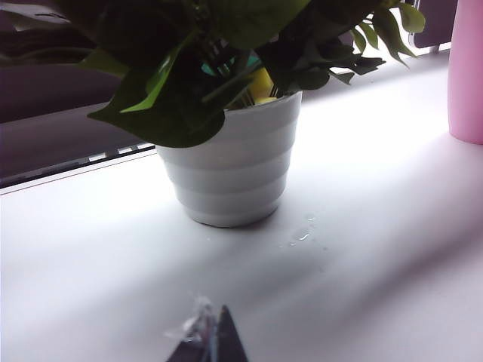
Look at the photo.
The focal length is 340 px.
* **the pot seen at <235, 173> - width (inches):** 4.9
